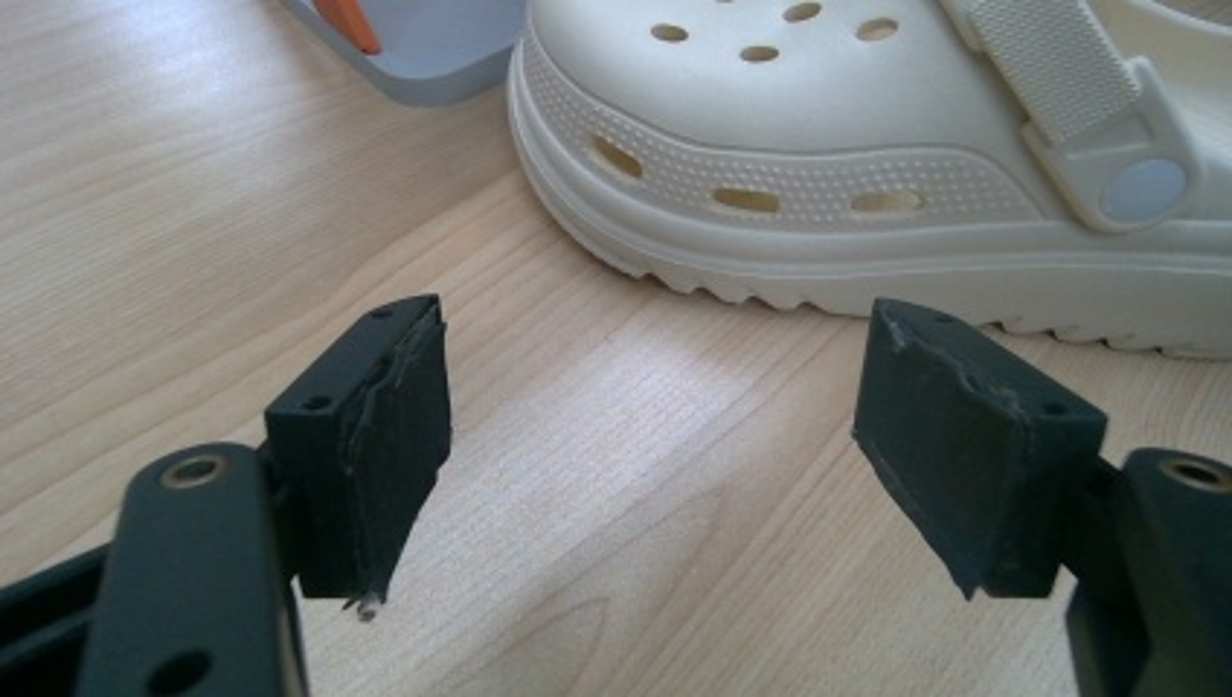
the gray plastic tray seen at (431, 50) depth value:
10 in.
